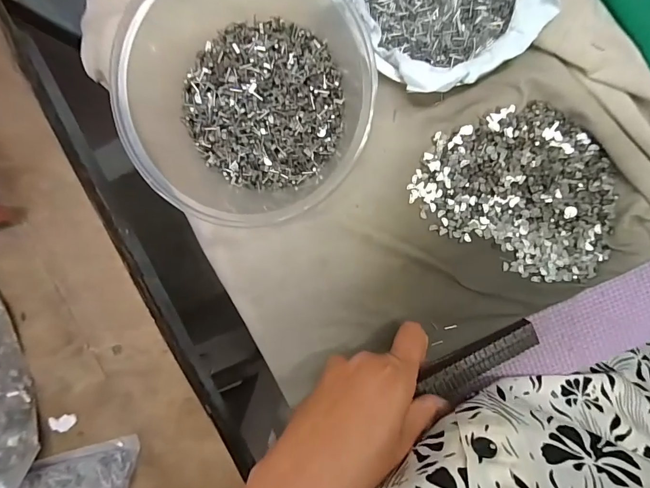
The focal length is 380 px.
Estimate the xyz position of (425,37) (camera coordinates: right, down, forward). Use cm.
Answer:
(6.8, -13.9, 25.0)

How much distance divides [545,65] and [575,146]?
0.056 metres

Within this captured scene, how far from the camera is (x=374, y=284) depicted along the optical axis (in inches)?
10.98

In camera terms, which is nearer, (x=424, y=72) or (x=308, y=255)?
(x=424, y=72)

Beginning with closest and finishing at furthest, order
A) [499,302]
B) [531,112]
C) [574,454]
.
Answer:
[574,454] < [531,112] < [499,302]

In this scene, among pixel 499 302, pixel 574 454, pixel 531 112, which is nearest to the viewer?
pixel 574 454

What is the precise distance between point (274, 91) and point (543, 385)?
0.900ft

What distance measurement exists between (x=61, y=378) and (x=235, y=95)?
0.783 ft

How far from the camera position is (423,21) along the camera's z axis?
24.9 centimetres

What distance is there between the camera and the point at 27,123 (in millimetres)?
260

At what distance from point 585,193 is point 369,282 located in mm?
158

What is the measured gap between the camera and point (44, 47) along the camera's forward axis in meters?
0.329

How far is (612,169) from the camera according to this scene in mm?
246

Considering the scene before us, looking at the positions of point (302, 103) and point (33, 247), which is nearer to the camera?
point (302, 103)

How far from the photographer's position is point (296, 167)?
0.261 m

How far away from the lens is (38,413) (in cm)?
28.7

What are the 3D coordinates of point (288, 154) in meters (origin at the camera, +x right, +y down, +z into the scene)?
(-0.023, -0.060, 0.251)

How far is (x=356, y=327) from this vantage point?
284 millimetres

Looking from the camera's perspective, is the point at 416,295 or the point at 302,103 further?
the point at 416,295

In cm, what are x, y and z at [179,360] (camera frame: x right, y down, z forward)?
(-10.3, 8.3, 27.9)

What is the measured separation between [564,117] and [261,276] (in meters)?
0.239

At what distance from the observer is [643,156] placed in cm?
23.3

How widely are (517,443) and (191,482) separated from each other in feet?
0.757
